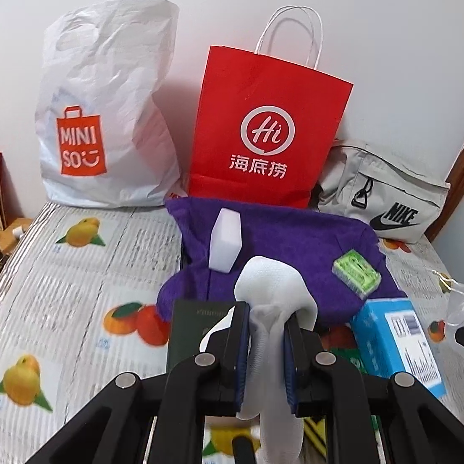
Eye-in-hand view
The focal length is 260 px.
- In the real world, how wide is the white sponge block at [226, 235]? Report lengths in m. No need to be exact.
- 0.04 metres
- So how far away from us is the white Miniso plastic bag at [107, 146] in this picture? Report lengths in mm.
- 278 millimetres
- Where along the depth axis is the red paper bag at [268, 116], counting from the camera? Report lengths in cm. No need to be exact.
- 36 centimetres
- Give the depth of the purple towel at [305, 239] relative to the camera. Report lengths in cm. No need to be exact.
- 46 centimetres
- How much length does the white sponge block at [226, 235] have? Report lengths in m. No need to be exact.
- 0.09 metres
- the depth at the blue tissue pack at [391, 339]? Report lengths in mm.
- 272 millimetres
